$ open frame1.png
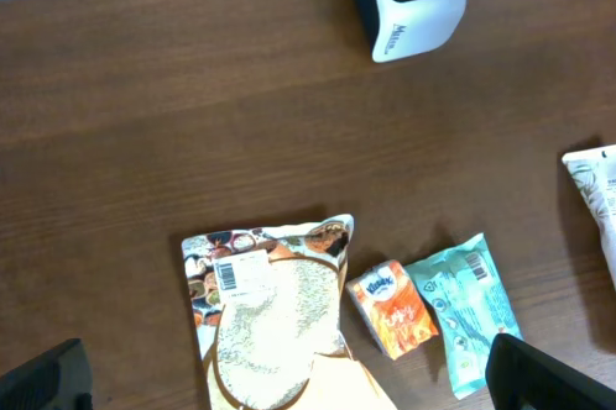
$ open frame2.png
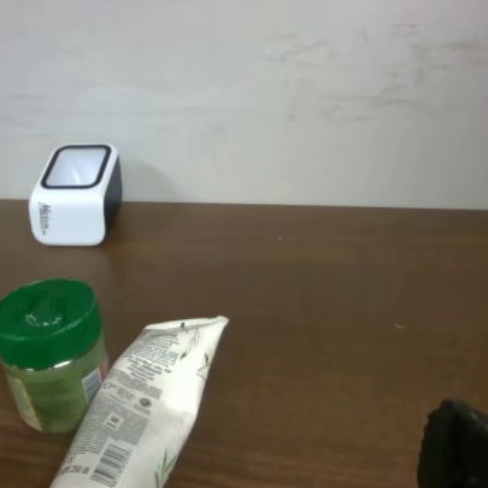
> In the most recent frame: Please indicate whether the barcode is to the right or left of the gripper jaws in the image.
left
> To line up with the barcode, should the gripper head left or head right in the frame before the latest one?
right
